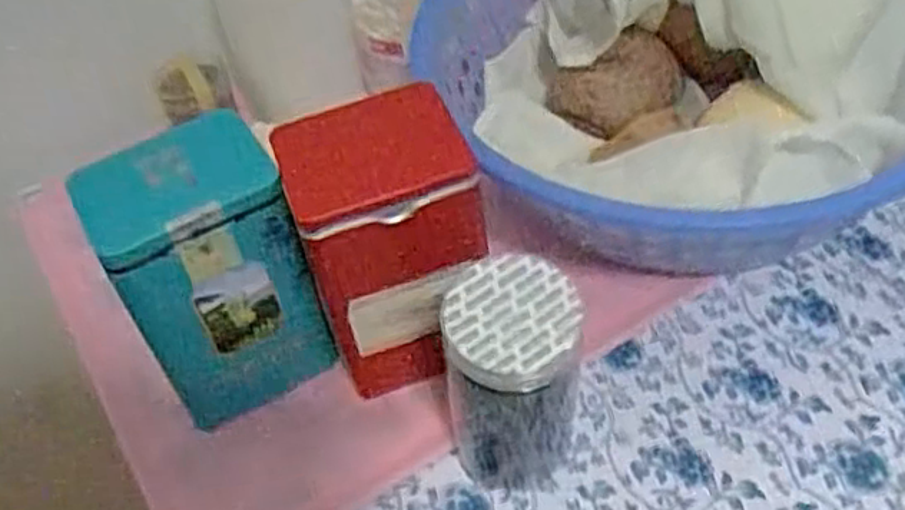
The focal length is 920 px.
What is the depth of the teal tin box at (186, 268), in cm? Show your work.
Opposite edges: (151, 137), (271, 401)
Physical size: about 14.4 cm
Apparent size = sqrt((271 - 151)^2 + (401 - 137)^2) = 290 px
Distance = focal length * physical size / apparent size = 920 * 14.4 / 290 = 45.7 cm
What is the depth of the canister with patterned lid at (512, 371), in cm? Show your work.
Opposite edges: (512, 253), (512, 488)
Physical size: about 10.5 cm
Apparent size = 488 - 253 = 235 px
Distance = focal length * physical size / apparent size = 920 * 10.5 / 235 = 41.1 cm
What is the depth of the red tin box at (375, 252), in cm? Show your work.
Opposite edges: (351, 103), (440, 374)
Physical size: about 14.3 cm
Apparent size = sqrt((440 - 351)^2 + (374 - 103)^2) = 285 px
Distance = focal length * physical size / apparent size = 920 * 14.3 / 285 = 46.2 cm
